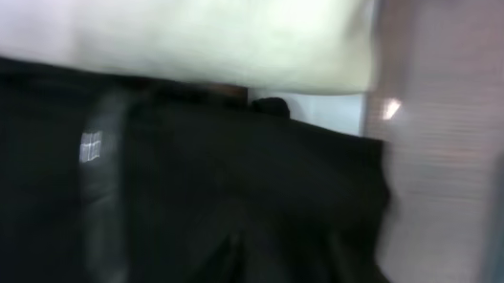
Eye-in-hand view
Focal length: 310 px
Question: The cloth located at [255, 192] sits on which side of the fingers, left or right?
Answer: Left

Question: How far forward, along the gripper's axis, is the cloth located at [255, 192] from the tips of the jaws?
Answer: ~1 inch

